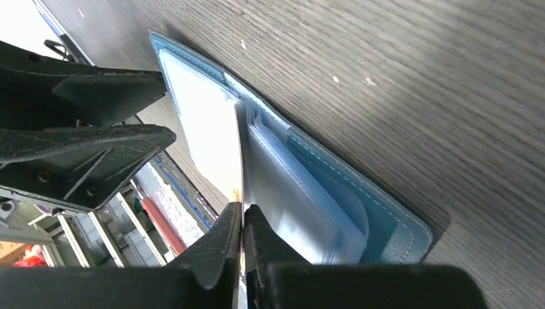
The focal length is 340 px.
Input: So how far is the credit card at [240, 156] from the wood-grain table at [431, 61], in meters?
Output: 0.094 meters
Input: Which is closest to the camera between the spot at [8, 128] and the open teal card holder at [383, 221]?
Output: the open teal card holder at [383, 221]
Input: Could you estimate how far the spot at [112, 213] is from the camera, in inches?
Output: 161.0 inches
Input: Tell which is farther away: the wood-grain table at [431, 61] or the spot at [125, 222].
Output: the spot at [125, 222]
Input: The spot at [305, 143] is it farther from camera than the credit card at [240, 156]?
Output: no
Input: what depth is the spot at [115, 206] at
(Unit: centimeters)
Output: 413.7 centimeters
